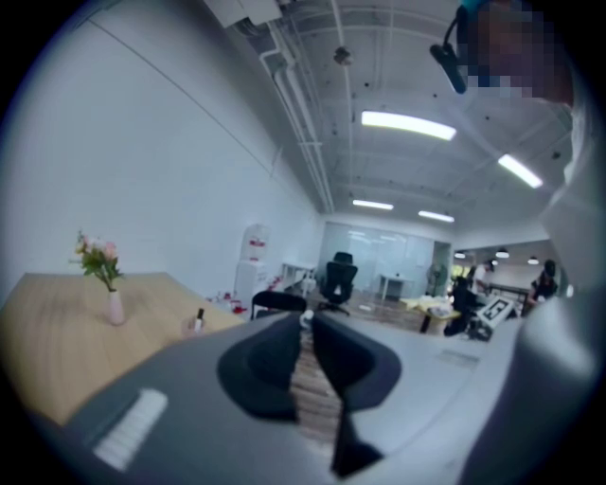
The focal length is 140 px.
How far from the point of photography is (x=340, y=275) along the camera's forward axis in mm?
2256

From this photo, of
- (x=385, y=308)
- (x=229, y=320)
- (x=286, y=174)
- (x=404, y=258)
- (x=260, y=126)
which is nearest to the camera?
(x=229, y=320)

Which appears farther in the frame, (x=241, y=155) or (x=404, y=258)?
(x=404, y=258)

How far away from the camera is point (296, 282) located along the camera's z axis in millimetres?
4029

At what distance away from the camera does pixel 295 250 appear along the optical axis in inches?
137.16

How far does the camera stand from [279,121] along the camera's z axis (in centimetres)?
192.0

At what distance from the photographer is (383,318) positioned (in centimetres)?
245.7

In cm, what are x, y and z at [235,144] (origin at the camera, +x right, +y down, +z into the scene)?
(-72.2, -103.8, 126.5)

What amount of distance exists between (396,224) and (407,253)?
1126mm

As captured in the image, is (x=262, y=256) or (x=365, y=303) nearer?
(x=262, y=256)

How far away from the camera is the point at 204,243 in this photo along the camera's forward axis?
1162mm

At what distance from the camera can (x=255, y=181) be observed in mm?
1718

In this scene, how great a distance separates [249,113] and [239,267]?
6.172 ft

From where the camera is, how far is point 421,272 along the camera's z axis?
13.672 ft

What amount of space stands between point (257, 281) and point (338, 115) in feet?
10.804

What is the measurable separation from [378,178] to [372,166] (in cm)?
64.1

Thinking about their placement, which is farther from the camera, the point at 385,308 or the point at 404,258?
the point at 404,258

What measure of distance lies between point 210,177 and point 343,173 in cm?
403.1

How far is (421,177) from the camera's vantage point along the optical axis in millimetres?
3199

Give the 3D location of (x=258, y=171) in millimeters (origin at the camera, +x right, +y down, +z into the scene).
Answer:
(-596, -925, 1731)

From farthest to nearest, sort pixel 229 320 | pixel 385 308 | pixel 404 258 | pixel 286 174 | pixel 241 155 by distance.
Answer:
pixel 404 258 → pixel 385 308 → pixel 286 174 → pixel 241 155 → pixel 229 320

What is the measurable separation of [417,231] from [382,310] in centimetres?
337.2

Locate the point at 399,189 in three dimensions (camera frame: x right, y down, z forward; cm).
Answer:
(299.3, -162.3, 383.1)
